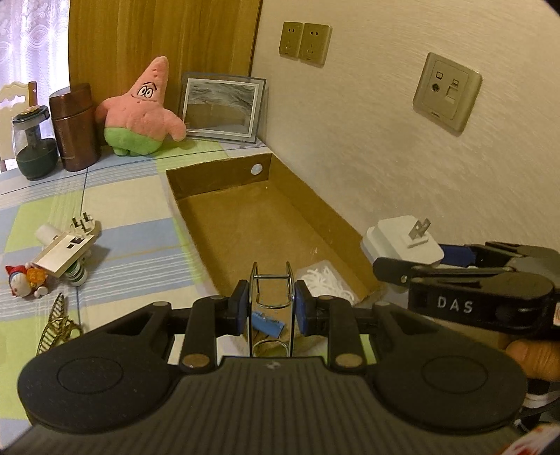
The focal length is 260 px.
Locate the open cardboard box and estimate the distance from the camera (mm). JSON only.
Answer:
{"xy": [228, 182], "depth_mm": 500}

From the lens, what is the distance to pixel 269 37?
1.845ft

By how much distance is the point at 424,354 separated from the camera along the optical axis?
0.184 ft

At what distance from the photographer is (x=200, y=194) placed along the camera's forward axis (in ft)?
1.575

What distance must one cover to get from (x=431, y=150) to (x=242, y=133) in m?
0.478

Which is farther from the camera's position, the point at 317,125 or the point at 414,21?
the point at 317,125

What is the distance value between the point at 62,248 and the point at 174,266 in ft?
0.625

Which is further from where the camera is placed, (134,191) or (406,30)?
(134,191)

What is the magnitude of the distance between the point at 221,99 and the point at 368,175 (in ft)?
1.396

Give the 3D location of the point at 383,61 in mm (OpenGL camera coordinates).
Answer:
(172, 249, -322)

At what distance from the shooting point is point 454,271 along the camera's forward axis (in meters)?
0.128

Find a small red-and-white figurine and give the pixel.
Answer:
(25, 280)

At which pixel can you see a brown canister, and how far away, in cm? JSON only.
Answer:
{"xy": [74, 129], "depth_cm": 43.7}

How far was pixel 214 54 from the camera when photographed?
590 mm

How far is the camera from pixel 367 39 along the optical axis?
330mm

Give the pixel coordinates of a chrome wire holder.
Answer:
(273, 285)

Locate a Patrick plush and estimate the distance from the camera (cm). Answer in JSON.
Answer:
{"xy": [140, 112], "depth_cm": 49.1}

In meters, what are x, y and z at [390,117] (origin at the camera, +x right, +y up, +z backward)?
(0.181, 0.161, -0.347)

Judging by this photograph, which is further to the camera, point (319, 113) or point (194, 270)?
point (319, 113)

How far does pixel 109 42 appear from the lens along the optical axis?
0.424 meters

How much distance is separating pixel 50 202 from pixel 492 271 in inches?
26.31

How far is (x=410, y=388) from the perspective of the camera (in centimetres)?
4.5

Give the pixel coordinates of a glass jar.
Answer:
(33, 147)
